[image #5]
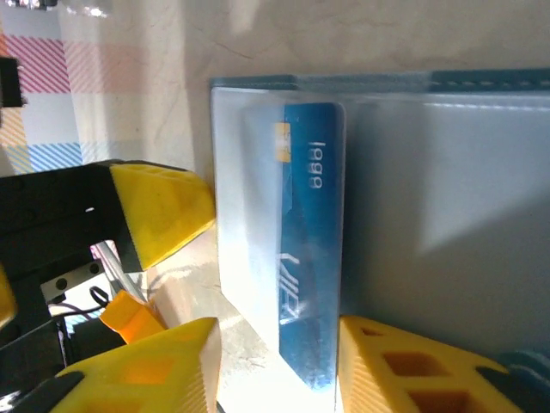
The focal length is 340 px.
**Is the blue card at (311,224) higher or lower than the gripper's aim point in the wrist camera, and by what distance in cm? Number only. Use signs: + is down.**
-3.1

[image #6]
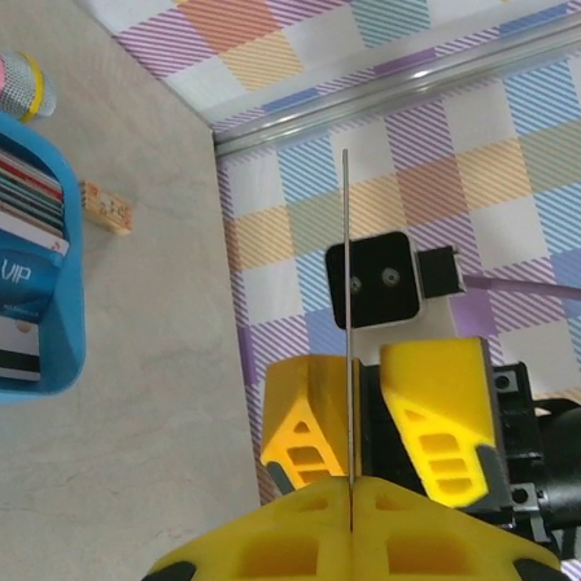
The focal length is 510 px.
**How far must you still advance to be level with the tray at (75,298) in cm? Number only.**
26.7

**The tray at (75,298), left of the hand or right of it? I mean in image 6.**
left

